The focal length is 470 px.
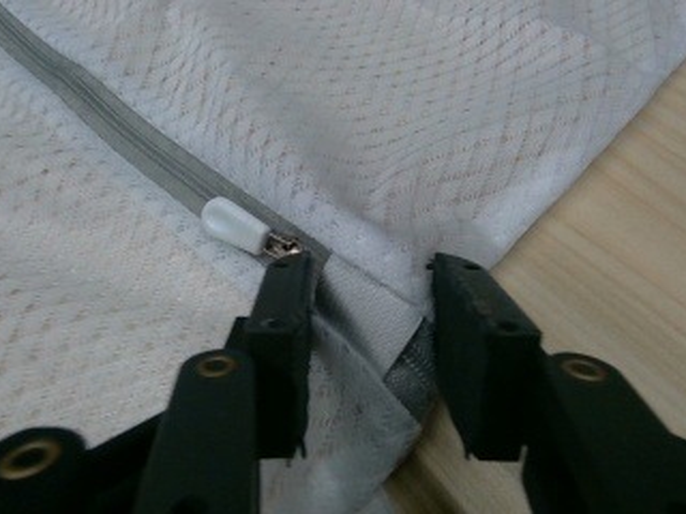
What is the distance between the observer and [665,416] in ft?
0.340

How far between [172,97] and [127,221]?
0.049 metres

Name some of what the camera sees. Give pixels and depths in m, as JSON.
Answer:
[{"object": "bag", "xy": [84, 266], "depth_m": 0.103}]

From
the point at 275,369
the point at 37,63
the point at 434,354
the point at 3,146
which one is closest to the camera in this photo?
the point at 275,369

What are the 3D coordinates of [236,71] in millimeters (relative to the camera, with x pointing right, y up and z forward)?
(-33, 58, 144)

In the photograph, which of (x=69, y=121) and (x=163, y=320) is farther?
(x=69, y=121)

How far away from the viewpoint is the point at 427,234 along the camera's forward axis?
0.111m

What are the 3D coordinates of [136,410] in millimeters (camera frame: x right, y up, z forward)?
(-39, -29, 87)

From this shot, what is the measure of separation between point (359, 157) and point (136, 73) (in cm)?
7.9

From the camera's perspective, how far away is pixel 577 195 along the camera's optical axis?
0.426 ft

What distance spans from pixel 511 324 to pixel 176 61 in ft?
0.435

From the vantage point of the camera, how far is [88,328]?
0.307 feet

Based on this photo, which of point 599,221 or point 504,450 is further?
point 599,221

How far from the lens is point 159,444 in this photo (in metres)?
0.052

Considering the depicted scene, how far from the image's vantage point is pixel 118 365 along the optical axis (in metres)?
0.091

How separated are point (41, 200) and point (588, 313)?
0.456ft

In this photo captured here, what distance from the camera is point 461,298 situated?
0.082 m

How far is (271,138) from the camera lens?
0.416ft
